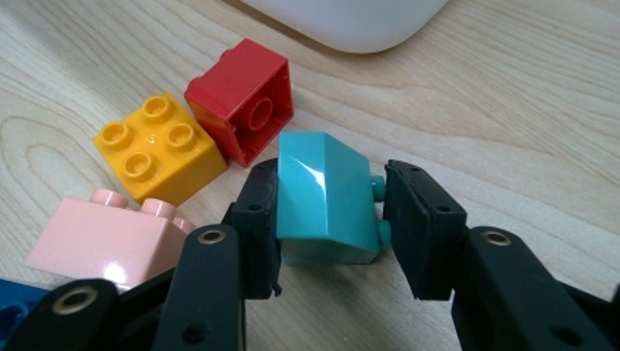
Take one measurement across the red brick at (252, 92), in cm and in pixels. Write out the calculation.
Real size ≈ 3.6 cm
Opposite edges: (209, 132), (288, 61)
Apparent size = √((288 - 209)² + (132 - 61)²) = 106 px
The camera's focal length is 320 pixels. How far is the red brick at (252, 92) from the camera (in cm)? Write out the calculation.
Depth = focal length · real size / apparent size = 320 · 3.6 / 106 = 10.9 cm
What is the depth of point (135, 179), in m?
0.10
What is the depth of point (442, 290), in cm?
7.5
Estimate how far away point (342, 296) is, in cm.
10.3
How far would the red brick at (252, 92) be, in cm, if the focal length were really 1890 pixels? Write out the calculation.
Depth = focal length · real size / apparent size = 1890 · 3.6 / 106 = 64.2 cm
